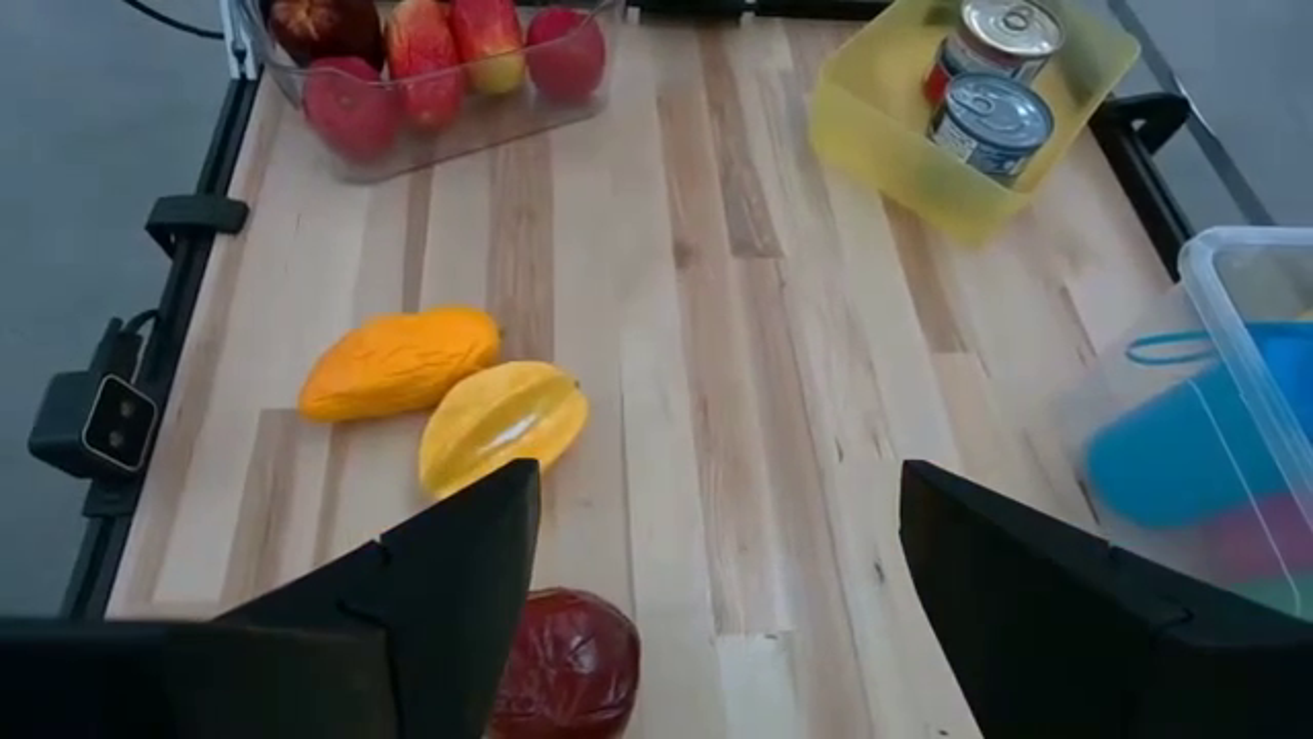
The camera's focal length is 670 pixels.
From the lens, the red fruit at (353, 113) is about 45.0 centimetres away.
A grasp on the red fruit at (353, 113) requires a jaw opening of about 6.0 centimetres.
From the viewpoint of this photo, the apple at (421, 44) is 48.9 centimetres away.
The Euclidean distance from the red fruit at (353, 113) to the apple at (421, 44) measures 8.4 centimetres.
